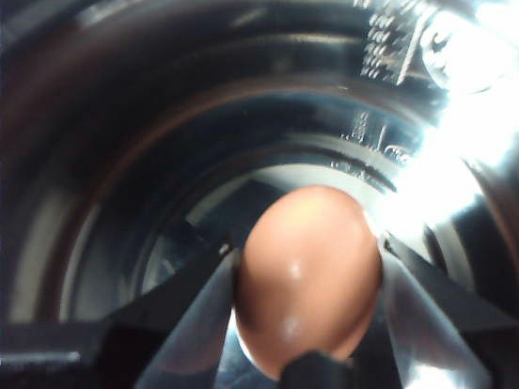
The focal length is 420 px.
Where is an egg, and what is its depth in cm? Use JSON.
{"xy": [307, 281], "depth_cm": 10.4}
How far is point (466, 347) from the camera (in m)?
0.076
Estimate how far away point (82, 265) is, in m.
0.184
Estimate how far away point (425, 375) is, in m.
0.094
